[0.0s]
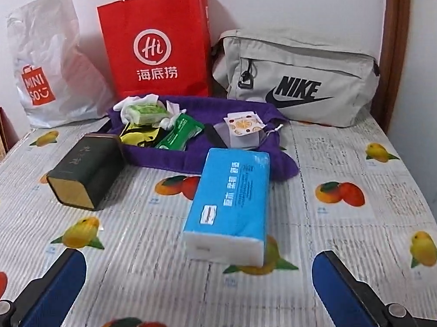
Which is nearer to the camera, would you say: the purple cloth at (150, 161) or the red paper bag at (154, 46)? The purple cloth.
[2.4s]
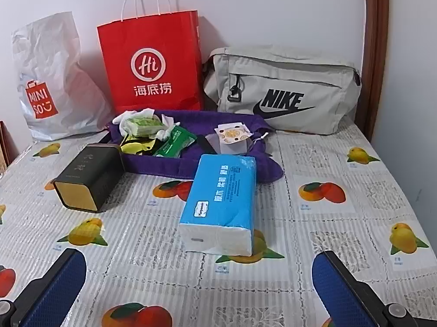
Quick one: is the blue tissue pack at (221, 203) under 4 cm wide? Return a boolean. False
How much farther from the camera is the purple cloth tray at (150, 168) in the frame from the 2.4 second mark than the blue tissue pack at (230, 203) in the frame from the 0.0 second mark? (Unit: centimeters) 19.1 cm.
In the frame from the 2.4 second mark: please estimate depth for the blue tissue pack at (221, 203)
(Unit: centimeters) 33.7 cm.
